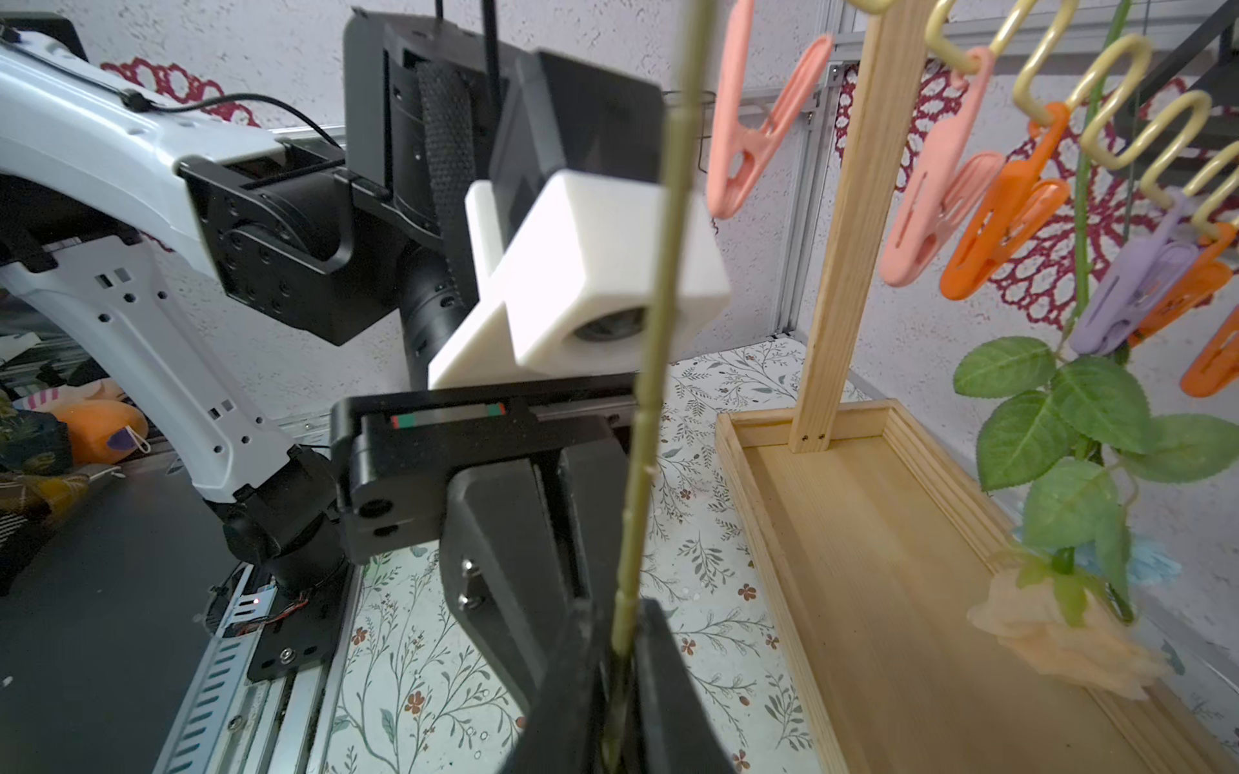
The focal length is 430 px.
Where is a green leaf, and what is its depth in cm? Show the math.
Location: (1008, 366)
Endpoints: (993, 341), (1011, 395)
Span in the image = √((1011 − 993)² + (395 − 341)²) = 57 px
Actual span ≈ 3.2 cm
Distance = focal length × actual span ÷ span in the image = 430 × 3.2 ÷ 57 = 24.1 cm
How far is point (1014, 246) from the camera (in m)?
0.20
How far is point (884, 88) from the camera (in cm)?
35.6
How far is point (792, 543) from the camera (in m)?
0.46
